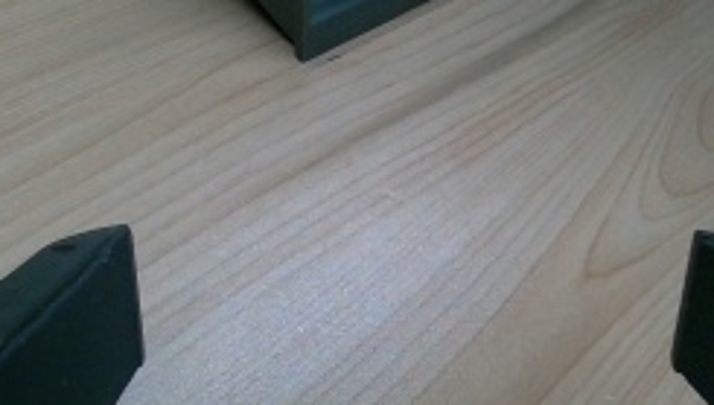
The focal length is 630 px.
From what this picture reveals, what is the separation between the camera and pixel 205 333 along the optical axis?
0.457 ft

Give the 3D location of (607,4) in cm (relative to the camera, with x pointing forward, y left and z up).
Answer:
(25.9, -10.1, 8.0)

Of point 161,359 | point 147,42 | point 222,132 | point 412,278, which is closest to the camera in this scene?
point 161,359

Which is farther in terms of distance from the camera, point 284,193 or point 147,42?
point 147,42

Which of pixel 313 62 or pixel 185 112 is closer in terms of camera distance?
pixel 185 112

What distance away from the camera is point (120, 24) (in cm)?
21.3

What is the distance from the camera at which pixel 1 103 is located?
181 mm

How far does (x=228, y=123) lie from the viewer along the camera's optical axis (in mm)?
186

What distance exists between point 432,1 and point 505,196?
10.3 centimetres

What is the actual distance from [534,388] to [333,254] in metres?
0.056

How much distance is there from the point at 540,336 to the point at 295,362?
5.7 cm

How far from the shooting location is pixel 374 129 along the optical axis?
0.191 meters

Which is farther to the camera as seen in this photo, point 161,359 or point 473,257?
point 473,257

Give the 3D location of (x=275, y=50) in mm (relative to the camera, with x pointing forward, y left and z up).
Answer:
(213, 27, 51)

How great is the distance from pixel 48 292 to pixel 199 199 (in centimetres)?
9.4

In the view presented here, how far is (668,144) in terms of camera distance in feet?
0.661

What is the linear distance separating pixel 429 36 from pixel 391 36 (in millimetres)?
14

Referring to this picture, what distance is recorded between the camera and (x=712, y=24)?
0.257 m

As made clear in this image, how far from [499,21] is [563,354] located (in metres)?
0.141

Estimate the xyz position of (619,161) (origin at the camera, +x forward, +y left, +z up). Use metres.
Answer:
(0.193, -0.079, 0.012)

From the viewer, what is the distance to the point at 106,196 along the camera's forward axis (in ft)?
0.533

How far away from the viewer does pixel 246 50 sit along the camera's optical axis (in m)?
0.211

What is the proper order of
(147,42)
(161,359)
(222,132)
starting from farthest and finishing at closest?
(147,42), (222,132), (161,359)
